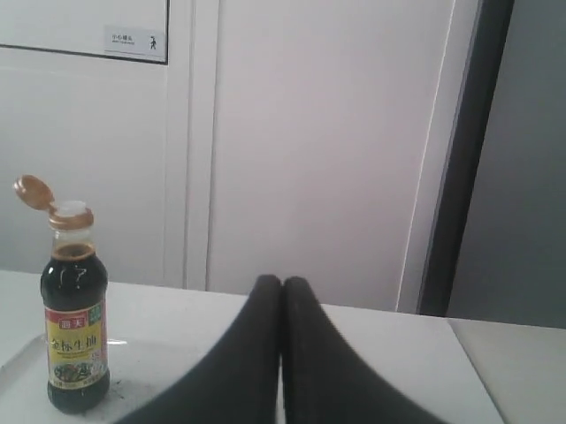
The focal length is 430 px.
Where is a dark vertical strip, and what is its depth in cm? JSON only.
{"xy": [465, 150], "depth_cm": 106.7}
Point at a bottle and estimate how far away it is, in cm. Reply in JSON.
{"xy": [76, 327], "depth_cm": 46.6}
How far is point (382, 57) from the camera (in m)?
1.045
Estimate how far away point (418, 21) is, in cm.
102.4
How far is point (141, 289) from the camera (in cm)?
77.6
